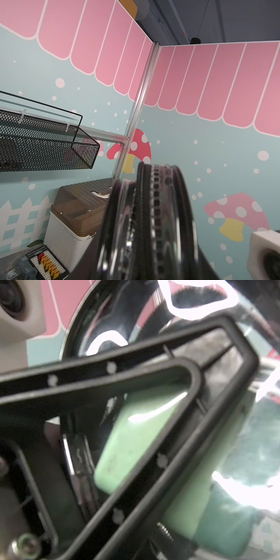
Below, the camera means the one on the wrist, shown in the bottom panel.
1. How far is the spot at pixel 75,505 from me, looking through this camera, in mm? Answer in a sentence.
Seen from the camera, the spot at pixel 75,505 lies at a depth of 78 millimeters.
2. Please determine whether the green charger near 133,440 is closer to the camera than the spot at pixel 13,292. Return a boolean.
True
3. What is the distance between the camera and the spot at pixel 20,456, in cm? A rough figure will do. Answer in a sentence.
In this image, the depth of the spot at pixel 20,456 is roughly 7 centimeters.
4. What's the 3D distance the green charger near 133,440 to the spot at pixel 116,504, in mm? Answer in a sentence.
The vector from the green charger near 133,440 to the spot at pixel 116,504 has a length of 17 millimeters.
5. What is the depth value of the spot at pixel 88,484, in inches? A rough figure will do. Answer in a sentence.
Measured from the camera, the spot at pixel 88,484 is 3 inches away.
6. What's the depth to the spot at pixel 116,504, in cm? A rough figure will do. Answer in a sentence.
The spot at pixel 116,504 is at a depth of 6 centimeters.
